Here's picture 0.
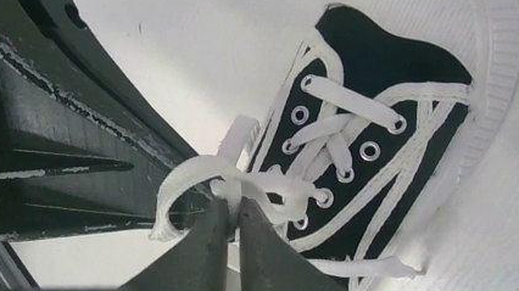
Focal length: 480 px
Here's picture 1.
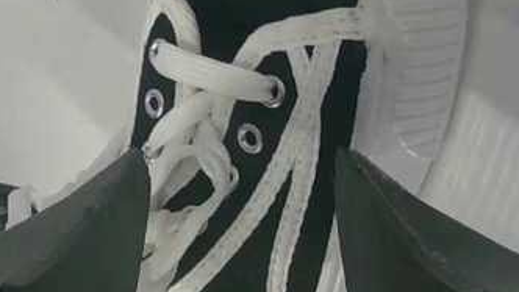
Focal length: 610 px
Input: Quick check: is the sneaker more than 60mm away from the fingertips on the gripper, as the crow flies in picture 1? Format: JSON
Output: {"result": false}
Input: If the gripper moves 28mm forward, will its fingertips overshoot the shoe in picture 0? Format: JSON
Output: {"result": false}
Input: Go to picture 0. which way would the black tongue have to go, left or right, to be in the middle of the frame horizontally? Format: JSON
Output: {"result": "left"}
